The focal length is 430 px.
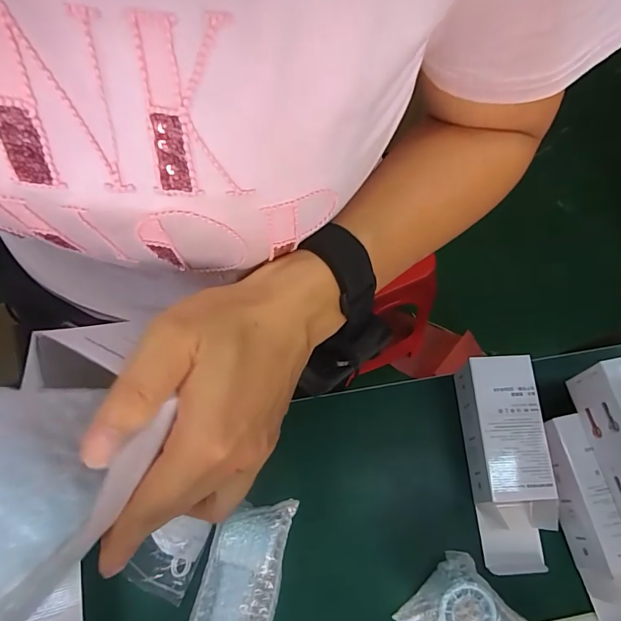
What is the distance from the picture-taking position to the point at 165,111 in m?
0.162

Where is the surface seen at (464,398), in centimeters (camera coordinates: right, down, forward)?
(19.0, 10.9, 50.6)

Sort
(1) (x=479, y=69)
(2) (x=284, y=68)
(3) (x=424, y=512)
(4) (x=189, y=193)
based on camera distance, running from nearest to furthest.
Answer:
(2) (x=284, y=68)
(4) (x=189, y=193)
(1) (x=479, y=69)
(3) (x=424, y=512)

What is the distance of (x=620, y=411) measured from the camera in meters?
0.390

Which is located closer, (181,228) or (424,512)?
(181,228)

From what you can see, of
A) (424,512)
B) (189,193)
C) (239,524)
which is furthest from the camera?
(424,512)

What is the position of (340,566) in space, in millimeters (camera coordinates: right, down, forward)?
(42, 362, 560)

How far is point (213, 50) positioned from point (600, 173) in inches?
91.28

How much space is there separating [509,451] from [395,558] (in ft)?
0.723

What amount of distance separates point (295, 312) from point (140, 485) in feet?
0.351

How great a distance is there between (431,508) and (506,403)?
0.558 ft

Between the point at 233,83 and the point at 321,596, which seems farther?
the point at 321,596

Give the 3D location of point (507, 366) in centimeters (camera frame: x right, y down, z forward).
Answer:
(22.9, 6.5, 48.0)

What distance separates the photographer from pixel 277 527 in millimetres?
423

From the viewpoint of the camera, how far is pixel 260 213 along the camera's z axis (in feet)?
0.612

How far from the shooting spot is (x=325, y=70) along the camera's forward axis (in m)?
0.158

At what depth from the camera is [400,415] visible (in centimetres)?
57.9

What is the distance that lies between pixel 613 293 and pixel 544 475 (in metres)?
1.778

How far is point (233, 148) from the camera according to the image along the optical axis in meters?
0.165

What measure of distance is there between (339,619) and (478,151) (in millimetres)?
579

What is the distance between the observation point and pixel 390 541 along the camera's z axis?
53.6cm

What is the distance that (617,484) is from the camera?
0.398m

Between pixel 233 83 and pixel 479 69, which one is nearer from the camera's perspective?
pixel 233 83
